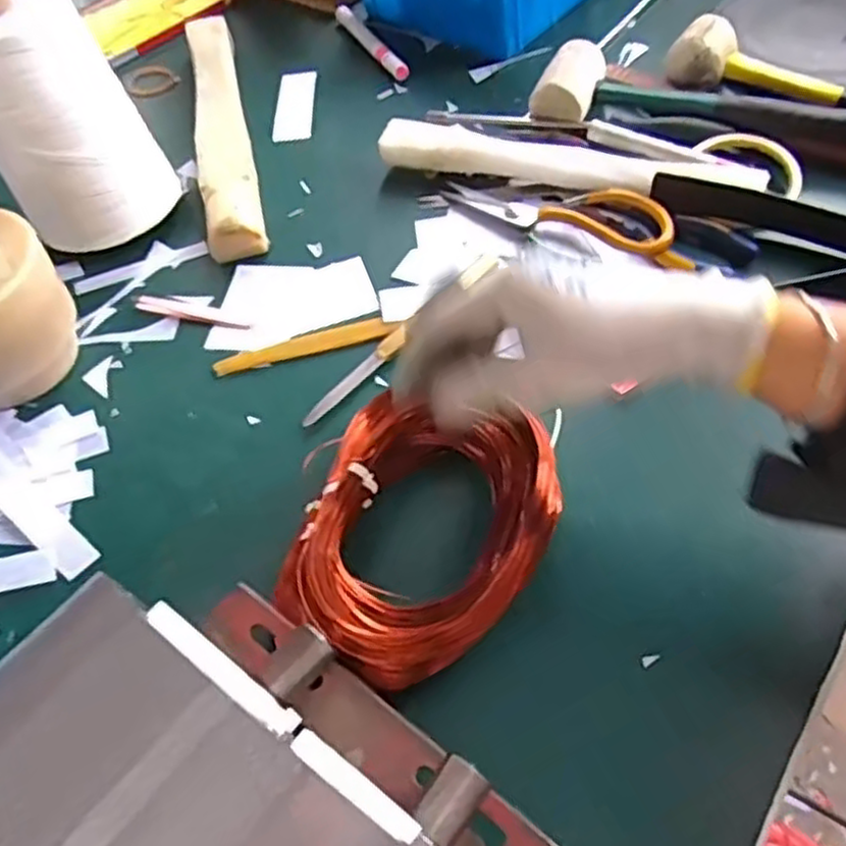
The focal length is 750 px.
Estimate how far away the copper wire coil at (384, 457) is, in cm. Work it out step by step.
Opposite edges: (513, 411), (376, 689)
True size across the line of sight ≈ 16.6 cm
Size in pixels = √((513 - 376)² + (689 - 411)²) = 310 px
Distance = focal length × true size / size in pixels = 750 × 16.6 / 310 = 40.2 cm
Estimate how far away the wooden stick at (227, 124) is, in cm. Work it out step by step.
Opposite edges: (199, 18), (241, 259)
True size across the line of sight ≈ 21.0 cm
Size in pixels = √((241 - 199)² + (259 - 18)²) = 245 px
Distance = focal length × true size / size in pixels = 750 × 21.0 / 245 = 64.3 cm
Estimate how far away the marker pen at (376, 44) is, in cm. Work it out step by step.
Opposite edges: (336, 8), (407, 79)
True size across the line of sight ≈ 9.8 cm
Size in pixels = √((407 - 336)² + (79 - 8)²) = 100 px
Distance = focal length × true size / size in pixels = 750 × 9.8 / 100 = 73.5 cm
